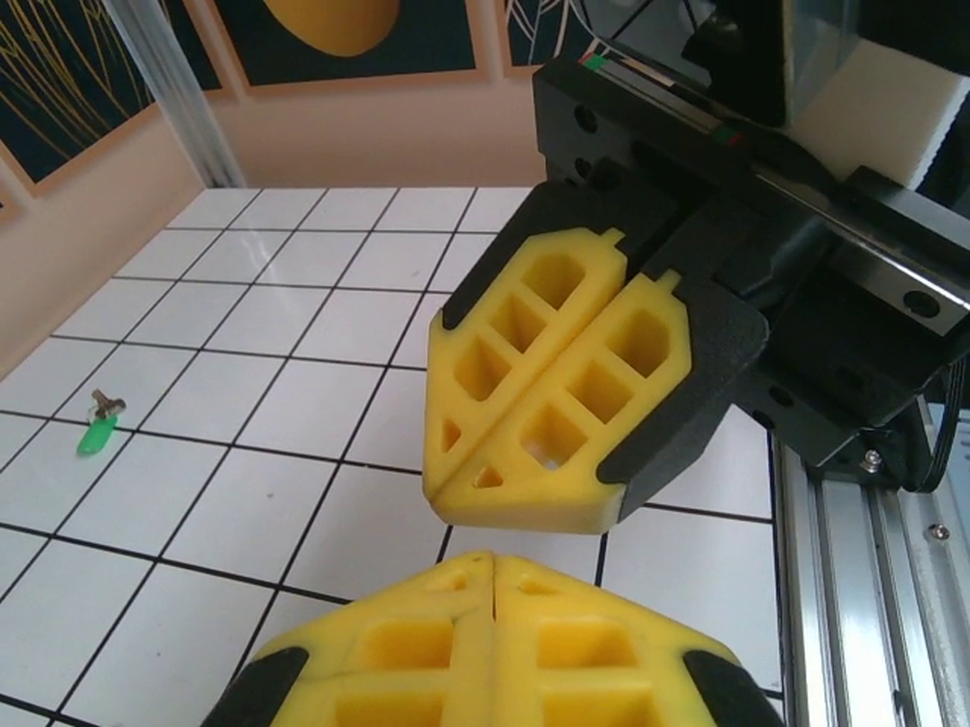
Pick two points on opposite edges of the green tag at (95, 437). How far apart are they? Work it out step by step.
Physical span ≈ 3.7 cm
Endpoints: (85, 455), (108, 417)
Span in pixels = √((108 − 85)² + (455 − 417)²) = 44 px
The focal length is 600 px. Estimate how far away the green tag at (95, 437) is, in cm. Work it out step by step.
Distance from the camera = focal length × physical span / span in pixels = 600 × 3.7 / 44 = 50.5 cm
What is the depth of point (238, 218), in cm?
74.8
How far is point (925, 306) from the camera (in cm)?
10.5
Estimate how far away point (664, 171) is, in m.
0.12
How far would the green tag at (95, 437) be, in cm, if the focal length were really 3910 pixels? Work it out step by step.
Distance from the camera = focal length × physical span / span in pixels = 3910 × 3.7 / 44 = 328.8 cm
